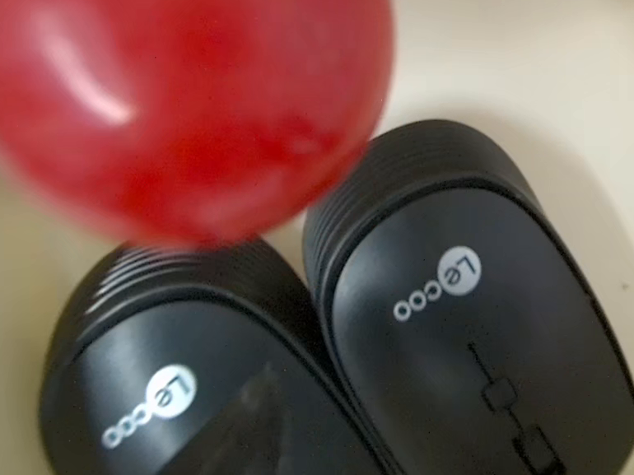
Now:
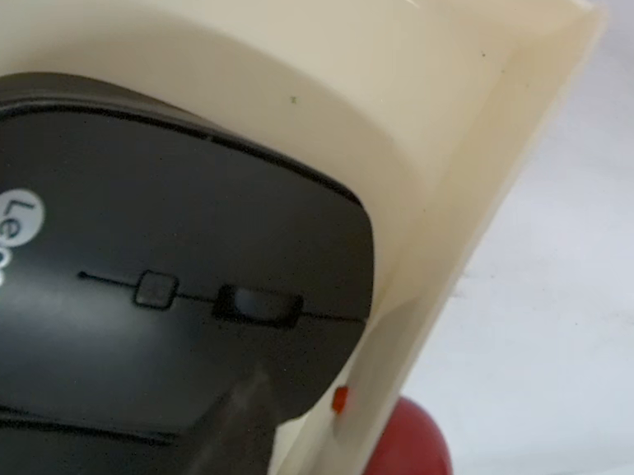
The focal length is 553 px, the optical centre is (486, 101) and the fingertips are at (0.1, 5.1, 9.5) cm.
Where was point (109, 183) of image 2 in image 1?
[516, 295]
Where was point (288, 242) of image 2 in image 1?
[583, 417]
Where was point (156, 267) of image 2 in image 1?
[512, 378]
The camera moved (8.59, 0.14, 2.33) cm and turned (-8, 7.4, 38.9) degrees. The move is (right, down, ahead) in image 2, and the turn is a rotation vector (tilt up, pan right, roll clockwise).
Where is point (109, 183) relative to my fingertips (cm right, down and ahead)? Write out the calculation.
In image 1: (516, 295)
Lens distortion: small
Without the rotation = (516, 295) rotated by (8, -7.4, -38.9) degrees = (535, 180)
Parallax in x = 535 - 109 = 426 px
Pixels from centre = 535 - 486 = 49 px
Depth = (focal length · move right - pixels from centre · move ahead) / parallax = (553 · 8.59 - 49 · 2.33) / 426 = (4750.27 - 114.17) / 426 = 4636.1 / 426 = 10.9 cm
Right of the camera = (x - centre x) · depth / focal length = (109 - 486) · 10.9 / 553 = -7.4 cm
Down from the camera = (y - centre y) · depth / focal length = (183 - 101) · 10.9 / 553 = 1.6 cm
From the fingertips = (right, down, depth) - fingertips = (-7.4, 1.6, 10.9) - (0.1, 5.1, 9.5) = (-7.5, -3.5, 1.4) cm
Between the fingers? no
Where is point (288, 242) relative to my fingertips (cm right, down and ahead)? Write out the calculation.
In image 1: (583, 417)
Lens distortion: small
Without the rotation = (583, 417) rotated by (8, -7.4, -38.9) degrees = (649, 224)
Parallax in x = 649 - 288 = 361 px
Pixels from centre = 649 - 486 = 163 px
Depth = (focal length · move right - pixels from centre · move ahead) / parallax = (553 · 8.59 - 163 · 2.33) / 361 = (4750.27 - 379.79) / 361 = 4370.48 / 361 = 12.1 cm
Right of the camera ≈ -4.3 cm
Down from the camera ≈ 2.9 cm
From the fingertips = (right, down, depth) - fingertips = (-4.3, 2.9, 12.1) - (0.1, 5.1, 9.5) = (-4.4, -2.2, 2.6) cm
Between the fingers? no
